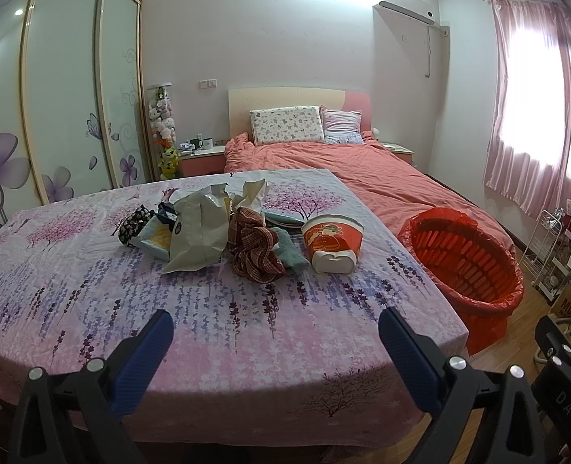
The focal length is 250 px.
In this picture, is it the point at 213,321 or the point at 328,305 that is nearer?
the point at 213,321

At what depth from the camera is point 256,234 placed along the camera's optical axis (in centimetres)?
27.7

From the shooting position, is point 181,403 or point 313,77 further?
point 313,77

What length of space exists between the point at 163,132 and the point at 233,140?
0.695 meters

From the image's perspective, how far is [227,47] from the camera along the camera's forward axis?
74.45 inches

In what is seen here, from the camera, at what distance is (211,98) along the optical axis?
2131 mm

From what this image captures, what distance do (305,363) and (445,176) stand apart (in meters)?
3.373

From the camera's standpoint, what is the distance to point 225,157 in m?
2.084

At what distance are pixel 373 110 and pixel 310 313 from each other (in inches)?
112.43

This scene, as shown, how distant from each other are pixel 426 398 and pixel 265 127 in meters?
2.305

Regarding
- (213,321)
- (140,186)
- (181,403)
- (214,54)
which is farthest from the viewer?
(214,54)

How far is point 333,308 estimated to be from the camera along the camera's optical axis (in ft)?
0.869

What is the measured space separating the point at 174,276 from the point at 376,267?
273 mm

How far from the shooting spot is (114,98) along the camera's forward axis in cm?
138.3

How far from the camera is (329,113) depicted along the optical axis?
228.7cm

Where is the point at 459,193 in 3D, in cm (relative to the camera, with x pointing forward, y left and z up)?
(251.7, -216.3, 49.8)

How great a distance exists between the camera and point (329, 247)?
31.7 centimetres

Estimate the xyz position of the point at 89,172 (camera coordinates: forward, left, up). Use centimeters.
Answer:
(119.9, 125.3, 40.1)

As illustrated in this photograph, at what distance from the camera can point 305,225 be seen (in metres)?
0.368

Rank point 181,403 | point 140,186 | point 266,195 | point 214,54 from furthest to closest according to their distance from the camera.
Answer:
1. point 214,54
2. point 140,186
3. point 266,195
4. point 181,403

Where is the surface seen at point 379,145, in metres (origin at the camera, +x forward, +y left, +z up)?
(2.236, -0.926, 0.865)

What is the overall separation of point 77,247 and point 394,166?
6.306 feet

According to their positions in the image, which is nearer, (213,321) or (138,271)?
(213,321)
